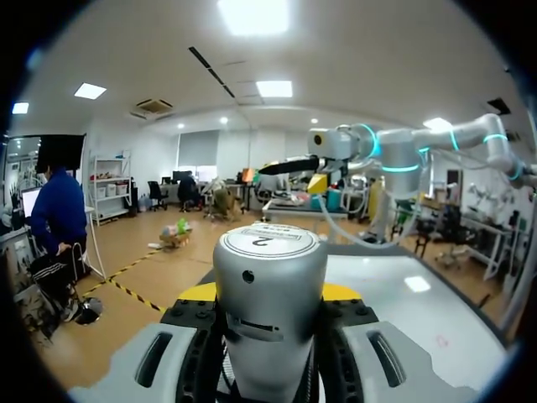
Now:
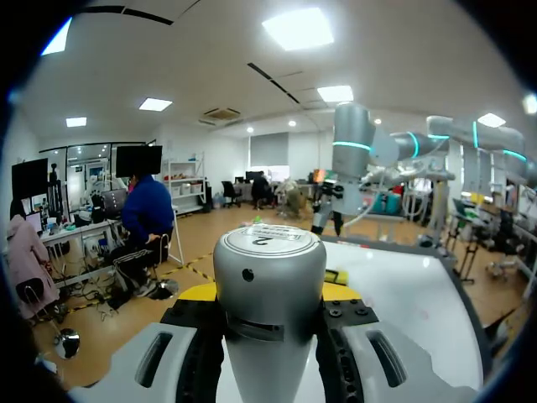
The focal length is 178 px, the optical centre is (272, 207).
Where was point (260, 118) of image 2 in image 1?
[192, 113]
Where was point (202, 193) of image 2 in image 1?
[128, 195]
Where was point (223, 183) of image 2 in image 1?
[149, 183]
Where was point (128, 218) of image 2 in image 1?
[37, 223]
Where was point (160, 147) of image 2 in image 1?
[82, 137]
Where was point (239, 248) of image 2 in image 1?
moved
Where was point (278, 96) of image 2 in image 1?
[214, 89]
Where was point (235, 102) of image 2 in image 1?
[169, 94]
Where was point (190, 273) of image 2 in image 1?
[113, 288]
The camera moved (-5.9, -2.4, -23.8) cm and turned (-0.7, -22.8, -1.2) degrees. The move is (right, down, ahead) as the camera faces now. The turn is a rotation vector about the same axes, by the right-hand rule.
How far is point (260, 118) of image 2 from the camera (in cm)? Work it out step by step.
Match in image 1: (192, 113)
Lens distortion: too large to triangulate
Estimated depth: about 422.1 cm
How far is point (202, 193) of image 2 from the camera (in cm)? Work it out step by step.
Match in image 1: (128, 195)
Lens distortion: too large to triangulate
Estimated depth: about 480.1 cm
